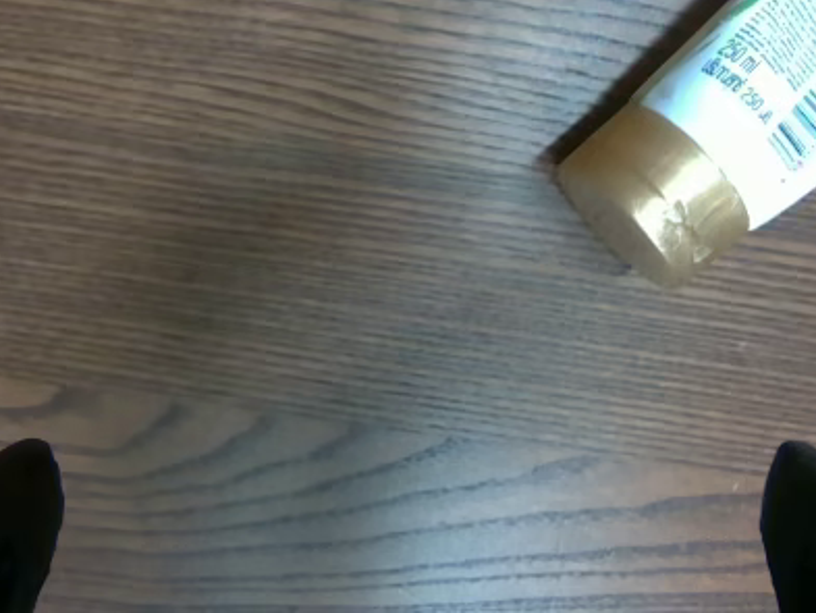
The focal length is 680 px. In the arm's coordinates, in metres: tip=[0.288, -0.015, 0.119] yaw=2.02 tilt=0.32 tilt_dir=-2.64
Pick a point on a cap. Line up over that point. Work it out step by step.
Cap: at (644, 185)
Spot straight below the gripper: (405, 291)
Error right in the picture ≈ 0.059 m
Error up in the picture ≈ 0.038 m
Picture right, in the arm's axes = (cos(yaw), sin(yaw)) = (cos(2.02), sin(2.02)) = (-0.434, 0.901)
Picture up, in the arm's axes = (-sin(yaw), cos(yaw)) = (-0.901, -0.434)
Move = error right · picture right + error up · picture up = 0.059 · (-0.434, 0.901) + 0.038 · (-0.901, -0.434) = (-0.060, 0.037) m
New position = tip + move = (0.288, -0.015) + (-0.060, 0.037) = (0.228, 0.022) m
Distance to move = √((-0.060)² + 0.037²) = 0.070 m
Lined up already (within 0.02 m)? 0.070 ≥ 0.02, so no
